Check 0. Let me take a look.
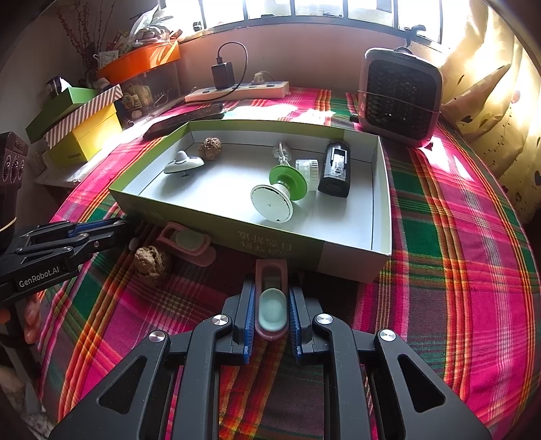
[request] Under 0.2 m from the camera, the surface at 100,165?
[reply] no
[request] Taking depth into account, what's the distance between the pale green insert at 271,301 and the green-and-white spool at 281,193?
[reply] 0.069 m
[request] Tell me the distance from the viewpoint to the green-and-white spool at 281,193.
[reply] 0.135 m
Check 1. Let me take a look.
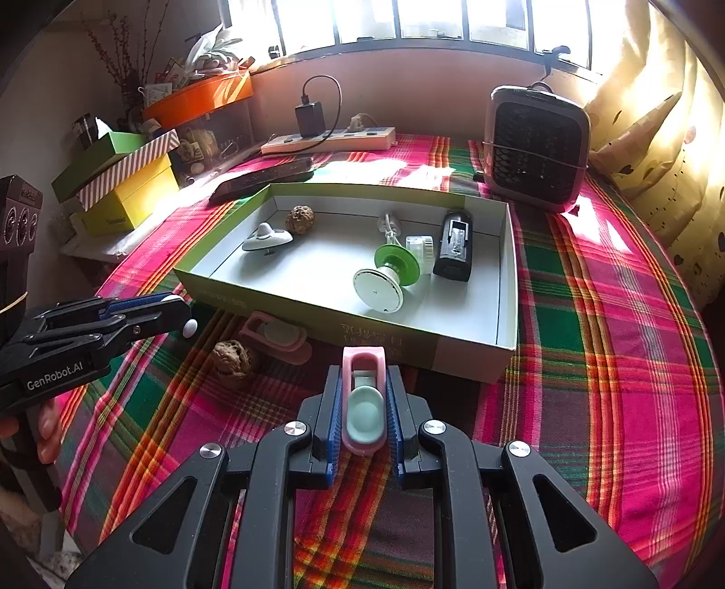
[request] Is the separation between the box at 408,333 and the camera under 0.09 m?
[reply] no
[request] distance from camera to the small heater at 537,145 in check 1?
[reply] 0.202 m
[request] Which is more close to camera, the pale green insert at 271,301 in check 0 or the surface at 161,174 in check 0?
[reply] the pale green insert at 271,301 in check 0
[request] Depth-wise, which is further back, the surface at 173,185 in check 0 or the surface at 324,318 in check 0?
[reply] the surface at 173,185 in check 0
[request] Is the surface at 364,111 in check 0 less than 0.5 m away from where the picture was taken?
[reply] yes
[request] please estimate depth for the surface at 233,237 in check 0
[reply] 0.130 m
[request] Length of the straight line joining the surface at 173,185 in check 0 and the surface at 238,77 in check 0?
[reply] 0.500 m
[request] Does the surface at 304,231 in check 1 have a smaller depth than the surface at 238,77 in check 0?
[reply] yes
